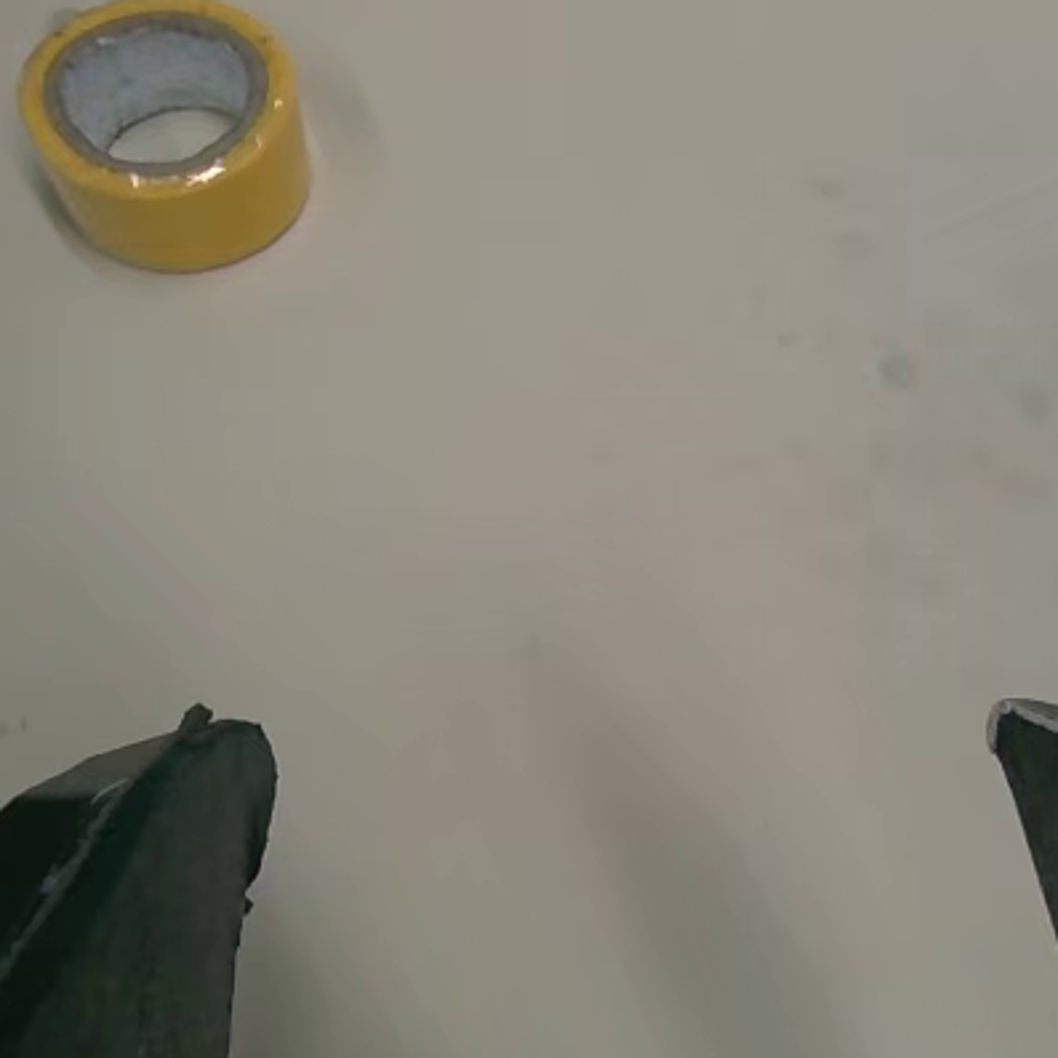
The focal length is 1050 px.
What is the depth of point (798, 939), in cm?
13.4
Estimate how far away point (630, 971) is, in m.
0.133
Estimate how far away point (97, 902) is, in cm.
6.4
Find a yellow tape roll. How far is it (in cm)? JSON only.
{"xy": [129, 59], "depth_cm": 17.9}
